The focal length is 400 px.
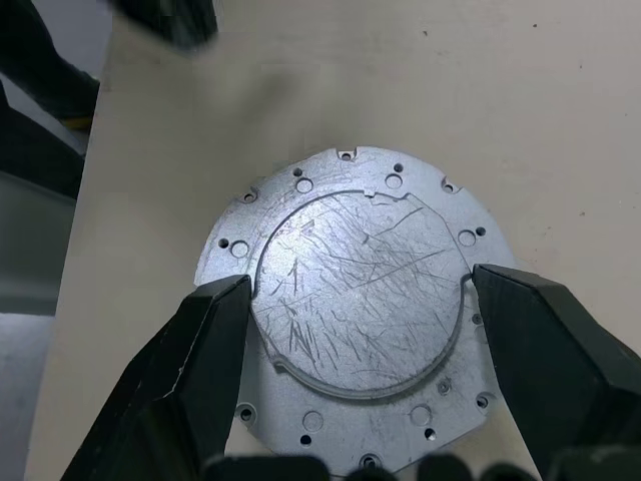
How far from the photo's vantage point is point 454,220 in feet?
0.351

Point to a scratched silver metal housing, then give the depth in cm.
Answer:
(356, 316), 9.8 cm

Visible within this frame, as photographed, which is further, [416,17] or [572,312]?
[416,17]

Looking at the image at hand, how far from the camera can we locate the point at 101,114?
160 millimetres

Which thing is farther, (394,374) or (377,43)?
(377,43)

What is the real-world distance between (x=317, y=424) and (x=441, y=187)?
7.0 cm

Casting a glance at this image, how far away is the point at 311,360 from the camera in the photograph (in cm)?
9.4

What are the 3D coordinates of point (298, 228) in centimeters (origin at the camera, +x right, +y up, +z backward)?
(-0.4, 0.3, -10.6)

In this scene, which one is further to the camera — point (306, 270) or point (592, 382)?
point (306, 270)

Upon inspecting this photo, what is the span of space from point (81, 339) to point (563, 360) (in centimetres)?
13.6

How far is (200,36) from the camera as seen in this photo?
9.6cm

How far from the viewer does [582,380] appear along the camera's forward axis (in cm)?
6.2

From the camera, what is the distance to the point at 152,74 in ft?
0.545

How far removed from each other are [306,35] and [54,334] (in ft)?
0.506

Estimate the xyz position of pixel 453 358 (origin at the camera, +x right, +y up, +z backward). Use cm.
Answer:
(3.3, -2.8, -9.5)

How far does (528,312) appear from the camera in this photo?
0.076m

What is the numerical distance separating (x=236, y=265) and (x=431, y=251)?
0.167ft

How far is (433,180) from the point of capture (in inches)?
4.39
